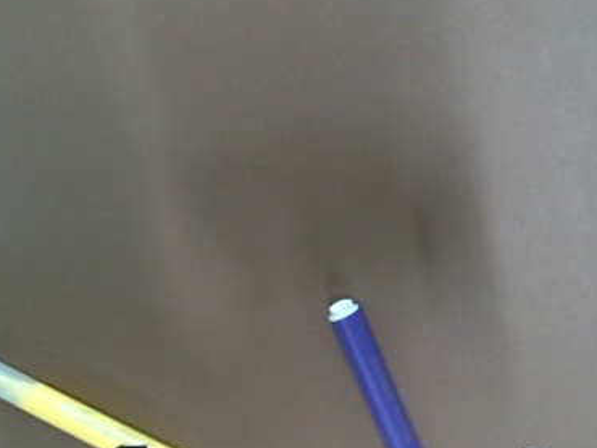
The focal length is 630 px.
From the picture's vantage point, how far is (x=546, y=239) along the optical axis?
10.51 inches

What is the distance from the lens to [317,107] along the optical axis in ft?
0.933

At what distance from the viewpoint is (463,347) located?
11.23 inches

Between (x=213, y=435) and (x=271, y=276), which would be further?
(x=213, y=435)

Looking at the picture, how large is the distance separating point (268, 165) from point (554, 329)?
152 mm

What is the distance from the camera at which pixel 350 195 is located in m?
0.287

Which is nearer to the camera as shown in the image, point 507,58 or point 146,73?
point 507,58

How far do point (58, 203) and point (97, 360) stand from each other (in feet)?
0.272

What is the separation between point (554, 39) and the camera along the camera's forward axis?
9.93 inches

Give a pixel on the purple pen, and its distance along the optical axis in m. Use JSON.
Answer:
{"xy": [391, 421], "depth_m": 0.298}

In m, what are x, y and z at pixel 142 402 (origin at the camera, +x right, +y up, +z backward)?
(-0.080, -0.093, -0.335)

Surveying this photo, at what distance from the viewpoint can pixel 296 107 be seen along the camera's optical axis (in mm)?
287

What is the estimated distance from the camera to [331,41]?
0.911 feet

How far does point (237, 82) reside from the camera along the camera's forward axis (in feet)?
0.959

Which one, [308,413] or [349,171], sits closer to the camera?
[349,171]

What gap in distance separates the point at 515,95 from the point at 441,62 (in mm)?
35

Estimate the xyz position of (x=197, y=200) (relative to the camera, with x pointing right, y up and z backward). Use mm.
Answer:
(-47, 11, -308)

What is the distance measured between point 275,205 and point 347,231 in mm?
36

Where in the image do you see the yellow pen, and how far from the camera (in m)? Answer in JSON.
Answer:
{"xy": [76, 416], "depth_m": 0.339}
